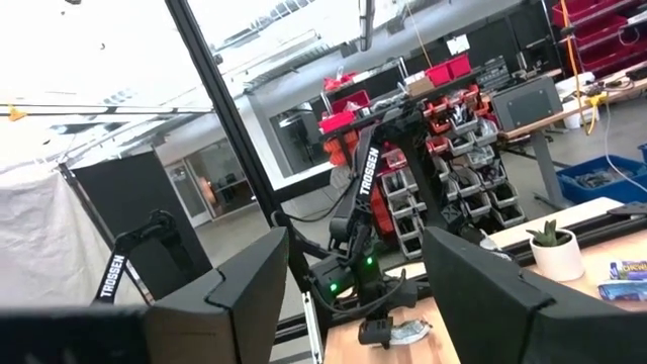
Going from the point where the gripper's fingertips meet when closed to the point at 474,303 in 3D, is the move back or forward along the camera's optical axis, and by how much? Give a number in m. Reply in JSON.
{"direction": "back", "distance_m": 0.033}

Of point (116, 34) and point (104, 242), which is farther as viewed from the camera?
point (116, 34)

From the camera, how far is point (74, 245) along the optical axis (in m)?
2.089

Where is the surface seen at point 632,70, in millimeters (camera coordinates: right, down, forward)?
(2008, -743, 2119)

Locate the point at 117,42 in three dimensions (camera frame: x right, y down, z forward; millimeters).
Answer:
(-2166, -1475, 3386)

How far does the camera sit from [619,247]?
63.2cm

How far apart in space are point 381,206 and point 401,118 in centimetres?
217.9

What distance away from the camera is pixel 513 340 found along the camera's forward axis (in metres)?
0.064

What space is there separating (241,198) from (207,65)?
4.329 meters

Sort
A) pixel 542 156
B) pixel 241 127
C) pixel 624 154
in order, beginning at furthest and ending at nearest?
pixel 624 154 > pixel 542 156 > pixel 241 127

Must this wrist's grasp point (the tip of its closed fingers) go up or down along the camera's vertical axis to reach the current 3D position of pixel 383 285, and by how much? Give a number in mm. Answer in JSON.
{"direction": "down", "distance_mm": 169}

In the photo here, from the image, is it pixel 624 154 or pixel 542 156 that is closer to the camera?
pixel 542 156

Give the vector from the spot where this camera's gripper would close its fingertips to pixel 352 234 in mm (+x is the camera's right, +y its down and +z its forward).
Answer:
(38, 70, 468)

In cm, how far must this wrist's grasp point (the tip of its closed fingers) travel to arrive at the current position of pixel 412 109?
58.2

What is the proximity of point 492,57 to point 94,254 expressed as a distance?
4840 mm

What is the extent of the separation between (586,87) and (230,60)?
398.8 centimetres

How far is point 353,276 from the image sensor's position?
0.584 metres

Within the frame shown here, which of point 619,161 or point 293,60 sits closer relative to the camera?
point 619,161

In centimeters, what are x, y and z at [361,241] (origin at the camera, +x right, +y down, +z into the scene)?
(6.4, 10.0, 57.3)

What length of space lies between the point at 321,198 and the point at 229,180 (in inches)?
54.63

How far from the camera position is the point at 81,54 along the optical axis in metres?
3.285

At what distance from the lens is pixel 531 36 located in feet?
13.640

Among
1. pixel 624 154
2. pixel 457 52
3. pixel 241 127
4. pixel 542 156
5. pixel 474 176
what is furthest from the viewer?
pixel 457 52

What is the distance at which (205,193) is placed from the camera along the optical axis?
4.859 meters

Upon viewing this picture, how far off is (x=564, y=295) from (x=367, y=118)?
2506mm

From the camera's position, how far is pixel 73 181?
2251 millimetres

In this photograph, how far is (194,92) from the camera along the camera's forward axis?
467.6 cm
